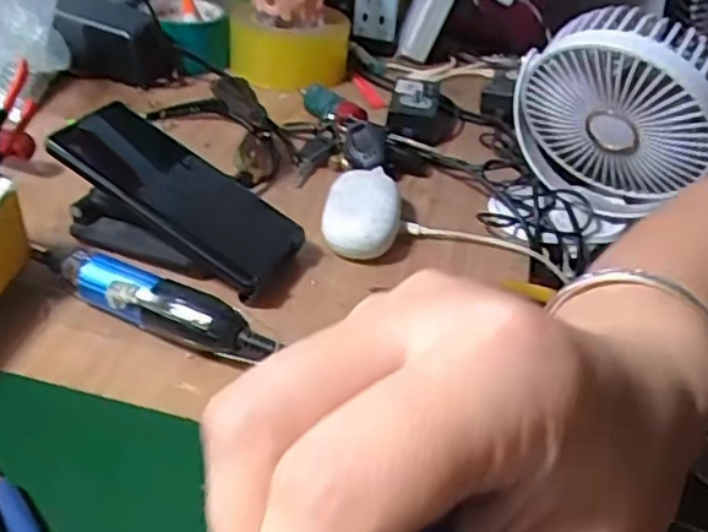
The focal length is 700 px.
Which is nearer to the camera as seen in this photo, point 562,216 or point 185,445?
point 185,445

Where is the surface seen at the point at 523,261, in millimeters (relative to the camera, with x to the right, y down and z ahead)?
(128, -3, 527)

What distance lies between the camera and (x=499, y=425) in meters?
0.100

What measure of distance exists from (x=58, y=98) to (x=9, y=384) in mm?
383

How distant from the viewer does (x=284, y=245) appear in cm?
47.2

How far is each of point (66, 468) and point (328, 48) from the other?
0.548 meters

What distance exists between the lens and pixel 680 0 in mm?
851

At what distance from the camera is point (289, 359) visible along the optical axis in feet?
0.381

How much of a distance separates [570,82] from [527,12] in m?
0.380

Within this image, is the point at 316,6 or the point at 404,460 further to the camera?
the point at 316,6

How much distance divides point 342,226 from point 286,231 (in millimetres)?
41

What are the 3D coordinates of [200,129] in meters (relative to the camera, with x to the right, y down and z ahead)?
(-0.143, -0.127, 0.646)

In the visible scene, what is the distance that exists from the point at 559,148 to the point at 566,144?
10 millimetres

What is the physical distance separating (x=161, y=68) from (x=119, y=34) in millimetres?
50

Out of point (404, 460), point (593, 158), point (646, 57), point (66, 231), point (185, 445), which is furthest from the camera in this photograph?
point (593, 158)

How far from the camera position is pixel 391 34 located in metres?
0.842

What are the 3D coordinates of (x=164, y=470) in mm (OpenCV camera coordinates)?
(-88, 95, 325)

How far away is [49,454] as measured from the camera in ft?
1.113

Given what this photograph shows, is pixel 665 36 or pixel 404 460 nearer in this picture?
pixel 404 460

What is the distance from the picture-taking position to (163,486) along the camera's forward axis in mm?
320

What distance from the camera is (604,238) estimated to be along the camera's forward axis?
54.5 cm

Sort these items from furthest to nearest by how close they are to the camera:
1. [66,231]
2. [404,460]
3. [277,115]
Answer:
1. [277,115]
2. [66,231]
3. [404,460]

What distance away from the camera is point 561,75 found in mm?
501
